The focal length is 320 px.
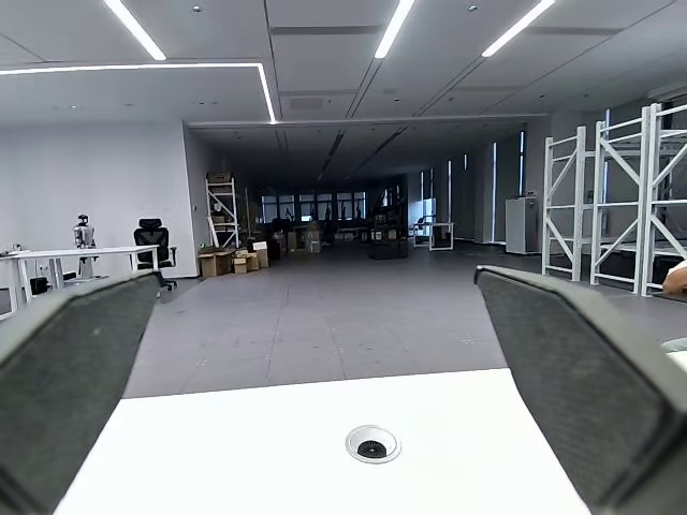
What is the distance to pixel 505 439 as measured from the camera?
36.7cm

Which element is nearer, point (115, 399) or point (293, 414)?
point (115, 399)

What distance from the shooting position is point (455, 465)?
0.33 meters

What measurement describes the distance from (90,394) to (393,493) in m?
0.31

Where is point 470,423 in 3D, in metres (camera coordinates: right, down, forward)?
(0.156, 0.184, 0.396)

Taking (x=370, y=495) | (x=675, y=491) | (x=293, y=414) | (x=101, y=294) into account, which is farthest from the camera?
(x=293, y=414)

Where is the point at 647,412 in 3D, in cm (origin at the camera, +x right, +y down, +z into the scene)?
(4.4, 2.0, 4.6)

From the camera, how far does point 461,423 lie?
1.299 feet

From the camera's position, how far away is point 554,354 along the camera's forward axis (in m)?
0.07

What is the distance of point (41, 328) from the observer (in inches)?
2.09

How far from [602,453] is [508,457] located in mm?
351

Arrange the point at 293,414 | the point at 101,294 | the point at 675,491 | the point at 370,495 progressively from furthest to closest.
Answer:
the point at 293,414, the point at 370,495, the point at 101,294, the point at 675,491

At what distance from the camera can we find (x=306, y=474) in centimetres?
32.3

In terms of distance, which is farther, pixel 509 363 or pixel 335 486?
pixel 335 486

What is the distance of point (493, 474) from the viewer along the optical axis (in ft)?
1.04

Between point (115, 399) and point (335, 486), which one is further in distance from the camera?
point (335, 486)

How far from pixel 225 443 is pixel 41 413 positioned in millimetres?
366

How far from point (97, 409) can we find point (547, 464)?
0.40m

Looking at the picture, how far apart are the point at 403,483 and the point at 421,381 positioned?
198mm

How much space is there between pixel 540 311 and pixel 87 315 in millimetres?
91

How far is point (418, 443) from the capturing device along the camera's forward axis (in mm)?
362

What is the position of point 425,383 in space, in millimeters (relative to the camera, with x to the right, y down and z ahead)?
(126, 169, 490)

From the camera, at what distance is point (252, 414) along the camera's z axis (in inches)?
16.53
